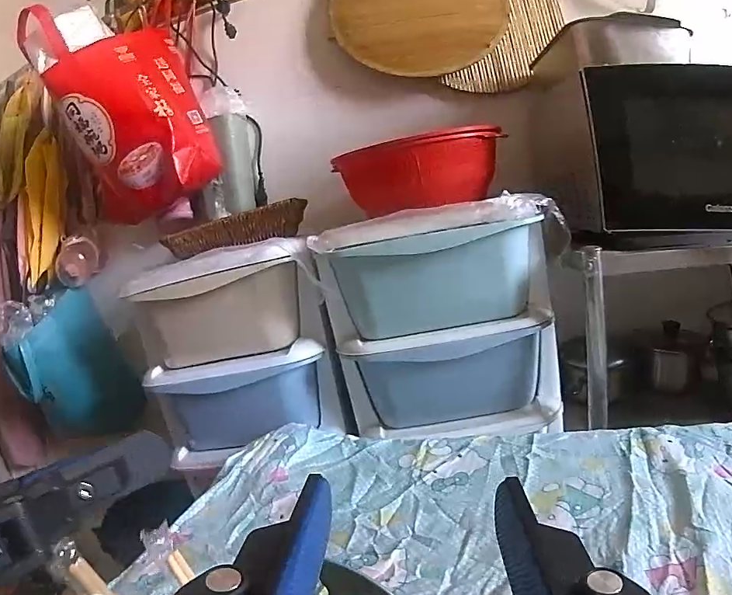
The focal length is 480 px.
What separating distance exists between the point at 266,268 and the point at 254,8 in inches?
26.85

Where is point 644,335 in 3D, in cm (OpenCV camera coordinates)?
(61.5, 6.8, 93.0)

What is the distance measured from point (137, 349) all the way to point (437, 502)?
91.1 cm

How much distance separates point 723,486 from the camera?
354 millimetres

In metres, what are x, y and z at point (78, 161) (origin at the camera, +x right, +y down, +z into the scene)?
(-0.725, -0.366, 1.013)

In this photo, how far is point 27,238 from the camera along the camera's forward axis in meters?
0.95

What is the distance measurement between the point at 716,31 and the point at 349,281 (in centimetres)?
114.8

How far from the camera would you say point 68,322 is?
3.075 feet

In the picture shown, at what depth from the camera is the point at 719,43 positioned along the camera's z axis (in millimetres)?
845

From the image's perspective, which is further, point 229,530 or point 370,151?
point 370,151

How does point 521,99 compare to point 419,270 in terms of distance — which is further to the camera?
point 521,99

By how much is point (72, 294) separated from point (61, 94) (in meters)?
0.47

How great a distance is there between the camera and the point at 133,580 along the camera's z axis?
41.7cm

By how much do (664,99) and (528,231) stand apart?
0.29 m

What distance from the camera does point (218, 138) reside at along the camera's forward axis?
935 mm

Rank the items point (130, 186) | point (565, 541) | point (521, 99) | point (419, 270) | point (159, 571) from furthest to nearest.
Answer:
point (521, 99)
point (130, 186)
point (419, 270)
point (159, 571)
point (565, 541)

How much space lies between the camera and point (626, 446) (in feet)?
1.58

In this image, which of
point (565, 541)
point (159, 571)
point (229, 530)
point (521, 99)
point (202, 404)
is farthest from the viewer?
point (521, 99)

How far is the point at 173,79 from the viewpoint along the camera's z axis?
33.66 inches

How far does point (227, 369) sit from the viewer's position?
74.7cm

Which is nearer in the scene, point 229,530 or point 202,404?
point 229,530

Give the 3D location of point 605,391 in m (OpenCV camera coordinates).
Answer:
(0.356, 0.132, 0.637)

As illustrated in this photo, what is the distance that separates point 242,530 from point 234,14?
105.9cm
